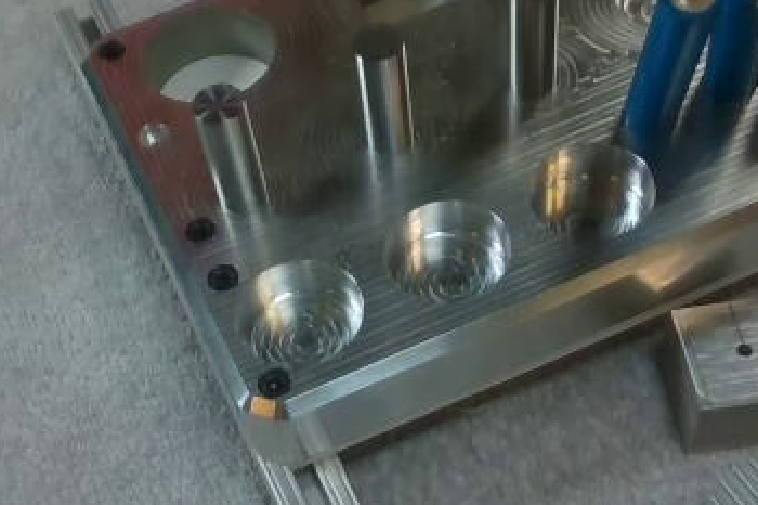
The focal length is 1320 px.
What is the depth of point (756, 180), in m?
0.426
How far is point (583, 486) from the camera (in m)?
0.437
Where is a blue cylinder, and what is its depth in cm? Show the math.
Position in the image: (683, 20)
Opposite edges: (639, 56), (691, 73)
Apparent span = sqrt((691 - 639)**2 + (73 - 56)**2) = 55 px
Real span ~ 1.7 cm
Distance = focal length * real span / apparent span = 1320 * 1.7 / 55 = 40.8 cm
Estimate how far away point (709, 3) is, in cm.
40.1
